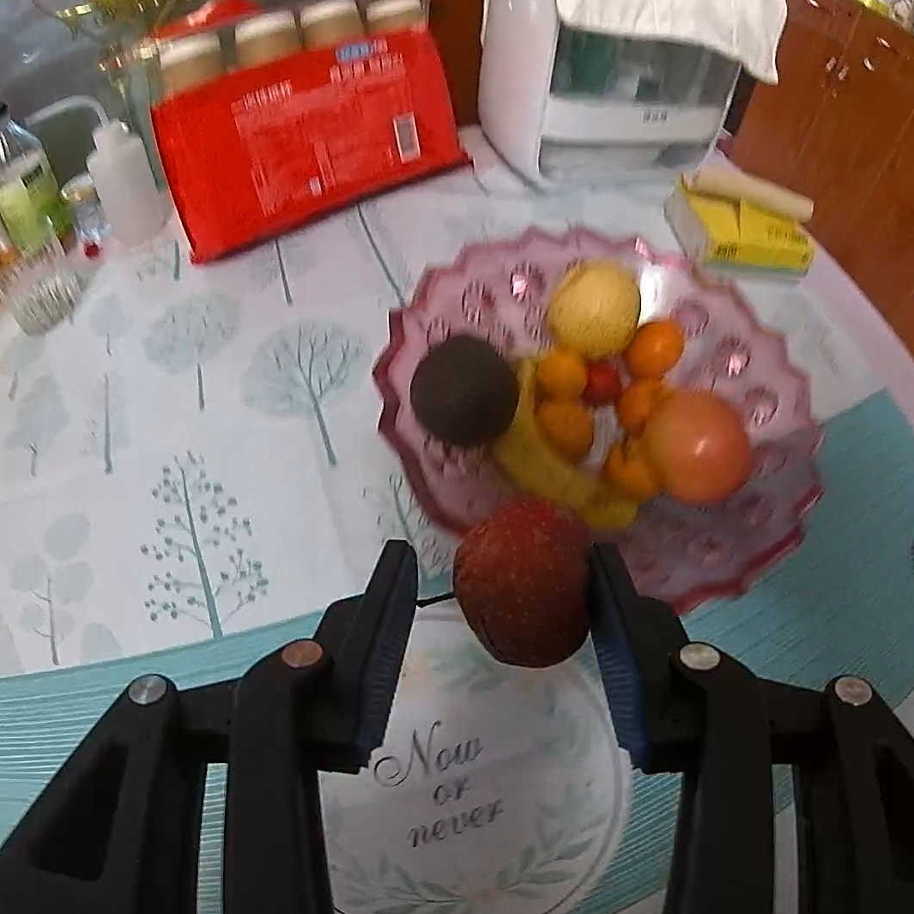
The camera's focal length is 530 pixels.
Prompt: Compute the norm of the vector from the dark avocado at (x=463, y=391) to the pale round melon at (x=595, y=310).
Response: Approx. 11.0 centimeters.

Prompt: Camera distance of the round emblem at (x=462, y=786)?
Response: Approx. 22.8 centimeters.

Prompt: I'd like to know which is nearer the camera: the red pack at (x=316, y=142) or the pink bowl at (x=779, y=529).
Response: The pink bowl.

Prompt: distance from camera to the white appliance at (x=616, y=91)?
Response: Approx. 42.9 centimeters.

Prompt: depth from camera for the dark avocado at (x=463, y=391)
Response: Approx. 25.5 centimeters.

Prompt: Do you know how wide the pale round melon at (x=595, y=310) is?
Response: Approx. 5.7 centimeters.

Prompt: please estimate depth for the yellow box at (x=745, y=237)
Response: Approx. 43.2 centimeters.

